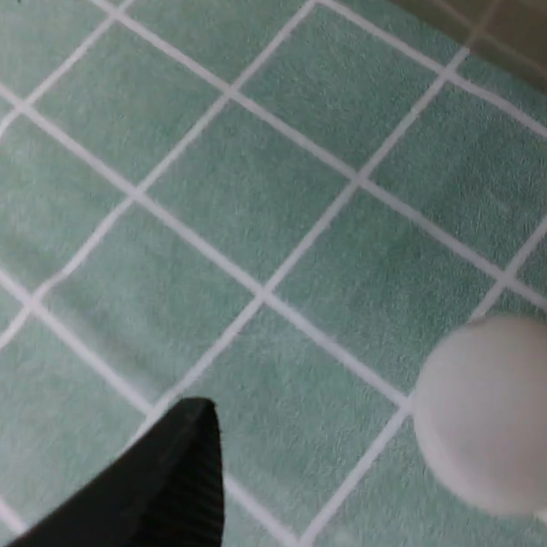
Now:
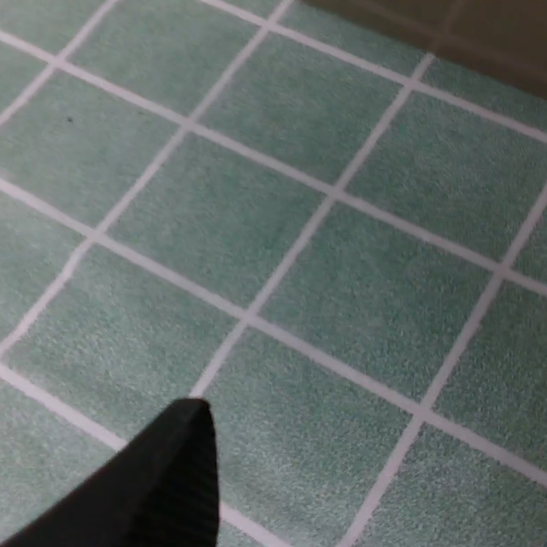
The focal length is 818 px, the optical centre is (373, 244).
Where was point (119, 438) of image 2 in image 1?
[15, 282]
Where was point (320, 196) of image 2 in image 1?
[217, 93]
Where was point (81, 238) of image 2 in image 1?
[11, 108]
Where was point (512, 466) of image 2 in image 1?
[325, 346]
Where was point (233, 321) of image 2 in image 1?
[123, 196]
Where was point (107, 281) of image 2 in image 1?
[25, 148]
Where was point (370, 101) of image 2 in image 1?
[277, 9]
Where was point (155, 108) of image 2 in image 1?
out of view
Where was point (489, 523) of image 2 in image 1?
[295, 390]
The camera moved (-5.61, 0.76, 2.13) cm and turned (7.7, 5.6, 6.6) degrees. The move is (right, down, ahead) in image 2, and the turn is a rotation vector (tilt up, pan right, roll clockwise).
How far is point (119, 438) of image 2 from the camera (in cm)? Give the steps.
In image 1: (15, 282)
Lens distortion: small
With the camera's turn undone = (15, 282) rotated by (-7.7, -5.6, -6.6) degrees = (-79, 447)
Shift in x = -79 - 119 = -198 px
Pixels from centre = -79 - 373 = -452 px
Depth = (focal length * move right - pixels from centre * move ahead) / shift = (818 * (-5.61) - (-452) * 2.13) / (-198) = (-4588.98 - (-962.76)) / (-198) = -3626.22 / (-198) = 18.3 cm
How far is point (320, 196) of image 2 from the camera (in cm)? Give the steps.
In image 1: (217, 93)
Lens distortion: small
With the camera's turn undone = (217, 93) rotated by (-7.7, -5.6, -6.6) degrees = (125, 226)
Shift in x = 125 - 320 = -195 px
Pixels from centre = 125 - 373 = -248 px
Depth = (focal length * move right - pixels from centre * move ahead) / shift = (818 * (-5.61) - (-248) * 2.13) / (-195) = (-4588.98 - (-528.24)) / (-195) = -4060.74 / (-195) = 20.8 cm
